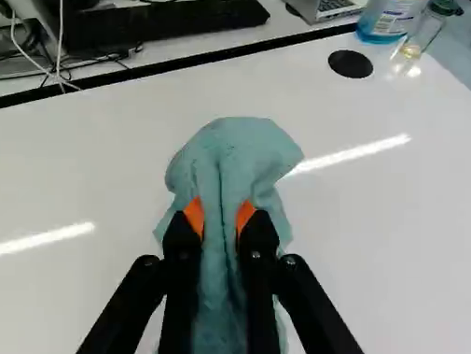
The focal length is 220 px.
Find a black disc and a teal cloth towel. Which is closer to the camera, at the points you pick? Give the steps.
Black disc: at (349, 63), depth: about 46.2 cm
Teal cloth towel: at (233, 162), depth: about 14.2 cm
Comparison: 14.2 < 46.2
Closer to the camera: teal cloth towel
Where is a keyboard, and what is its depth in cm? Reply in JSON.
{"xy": [113, 27], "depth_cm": 47.4}
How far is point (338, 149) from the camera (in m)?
0.360
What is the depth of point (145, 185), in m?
0.328
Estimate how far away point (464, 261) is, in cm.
27.6
